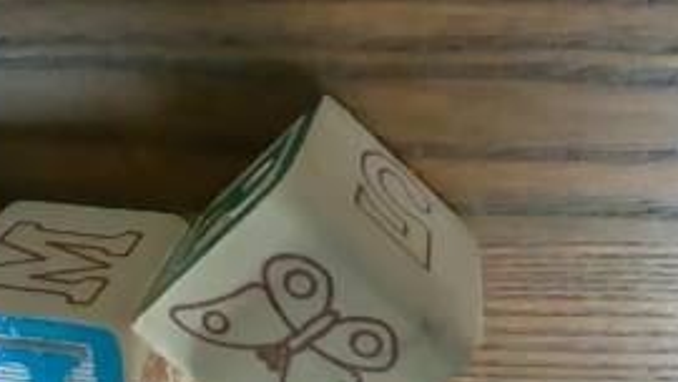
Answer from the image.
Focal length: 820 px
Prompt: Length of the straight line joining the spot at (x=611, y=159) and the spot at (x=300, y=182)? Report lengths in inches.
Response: 1.9 in

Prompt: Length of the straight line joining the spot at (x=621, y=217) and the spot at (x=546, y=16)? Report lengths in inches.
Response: 1.2 in

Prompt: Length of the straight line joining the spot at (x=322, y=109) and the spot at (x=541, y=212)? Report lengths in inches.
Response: 1.4 in

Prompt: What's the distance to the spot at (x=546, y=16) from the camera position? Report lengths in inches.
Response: 4.2 in

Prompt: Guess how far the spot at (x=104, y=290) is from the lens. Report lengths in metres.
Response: 0.103 m

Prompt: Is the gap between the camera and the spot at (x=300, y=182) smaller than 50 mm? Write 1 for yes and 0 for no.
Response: 0

